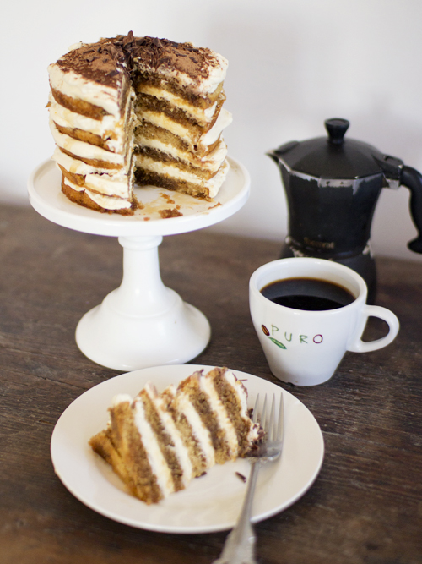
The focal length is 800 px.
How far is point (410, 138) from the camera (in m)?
0.848
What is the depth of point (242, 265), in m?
0.855
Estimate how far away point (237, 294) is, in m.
0.798
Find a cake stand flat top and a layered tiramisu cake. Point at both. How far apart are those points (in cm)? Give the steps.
Cake stand flat top: pixel (144, 216), depth: about 63.5 cm
Layered tiramisu cake: pixel (137, 120), depth: about 69.4 cm
Offset in the image plane: about 8.9 cm
Depth offset = 69.4 - 63.5 = 5.9 cm
Straight-line distance = sqrt(offset in the image plane^2 + depth offset^2) = sqrt(8.9^2 + 5.9^2) = 10.7 cm
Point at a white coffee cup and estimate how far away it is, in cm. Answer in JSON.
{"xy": [313, 330], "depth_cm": 62.1}
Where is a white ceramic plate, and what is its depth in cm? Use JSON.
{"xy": [202, 491], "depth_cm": 55.5}
